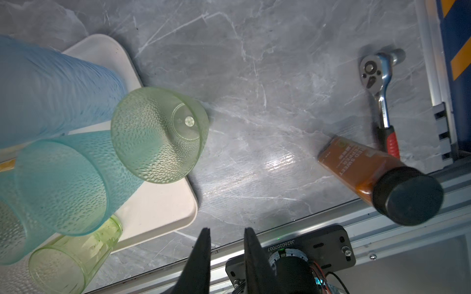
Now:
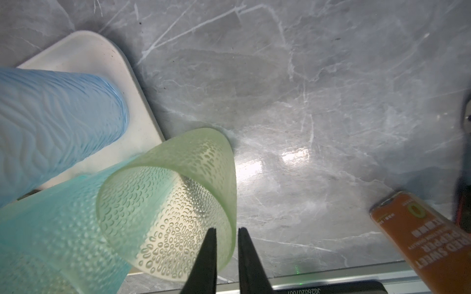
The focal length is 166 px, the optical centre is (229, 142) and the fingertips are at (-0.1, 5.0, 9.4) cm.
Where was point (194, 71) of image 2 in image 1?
[177, 59]
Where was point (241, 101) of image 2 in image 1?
[212, 79]
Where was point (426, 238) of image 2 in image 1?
[345, 157]
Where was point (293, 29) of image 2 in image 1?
[241, 26]
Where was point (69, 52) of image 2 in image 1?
[84, 51]
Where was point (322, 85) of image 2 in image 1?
[266, 62]
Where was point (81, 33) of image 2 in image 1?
[95, 35]
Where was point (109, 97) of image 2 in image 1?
[113, 79]
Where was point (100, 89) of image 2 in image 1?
[108, 73]
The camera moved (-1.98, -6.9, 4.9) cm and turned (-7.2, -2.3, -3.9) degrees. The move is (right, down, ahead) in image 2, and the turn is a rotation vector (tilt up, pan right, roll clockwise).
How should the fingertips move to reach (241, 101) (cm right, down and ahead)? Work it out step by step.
Match in image 1: (212, 79)
Lens distortion: small
Without the rotation = (212, 79) rotated by (7.2, 2.3, 3.9) degrees = (223, 53)
Parallax in y = 53 − 101 = -48 px
Pixels from centre = 53 − 142 = -89 px
Depth = (focal length × move down − pixels from centre × move ahead) ÷ parallax = (166 × (-6.9) − (-89) × 4.9) ÷ (-48) = (-1145.4 − (-436.1)) ÷ (-48) = -709.3 ÷ (-48) = 14.8 cm
Right of the camera ≈ 1.1 cm
Down from the camera ≈ -3.4 cm
Offset = (right, down, depth) − fingertips = (1.1, -3.4, 14.8) − (-0.1, 5.0, 9.4) = (1.2, -8.4, 5.4) cm
Between the fingers? no
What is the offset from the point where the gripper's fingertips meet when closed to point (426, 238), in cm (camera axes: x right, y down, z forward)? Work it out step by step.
Match in image 1: (345, 157)
Lens distortion: small
Without the rotation = (345, 157) rotated by (7.2, 2.3, 3.9) degrees = (354, 145)
Parallax in y = 145 − 238 = -93 px
Pixels from centre = 145 − 142 = 3 px
Depth = (focal length × move down − pixels from centre × move ahead) ÷ parallax = (166 × (-6.9) − 3 × 4.9) ÷ (-93) = (-1145.4 − 14.7) ÷ (-93) = -1160.1 ÷ (-93) = 12.5 cm
Right of the camera ≈ 14.9 cm
Down from the camera ≈ 6.8 cm
Offset = (right, down, depth) − fingertips = (14.9, 6.8, 12.5) − (-0.1, 5.0, 9.4) = (15.0, 1.8, 3.1) cm
Between the fingers? no
